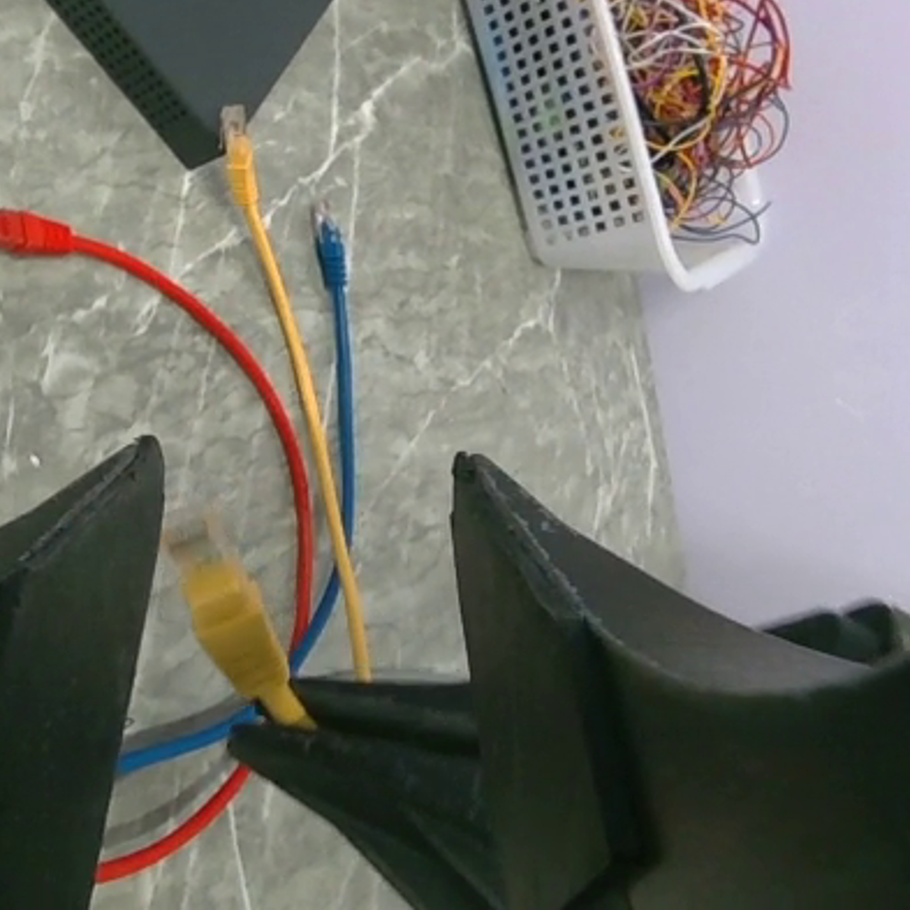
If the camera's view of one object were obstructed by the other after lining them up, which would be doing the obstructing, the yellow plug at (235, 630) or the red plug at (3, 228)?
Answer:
the yellow plug
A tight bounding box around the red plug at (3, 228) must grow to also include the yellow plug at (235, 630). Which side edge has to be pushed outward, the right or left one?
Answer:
right
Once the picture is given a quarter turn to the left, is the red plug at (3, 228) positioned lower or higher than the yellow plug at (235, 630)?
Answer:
lower
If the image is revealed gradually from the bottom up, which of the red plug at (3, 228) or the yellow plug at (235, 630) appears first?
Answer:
the yellow plug
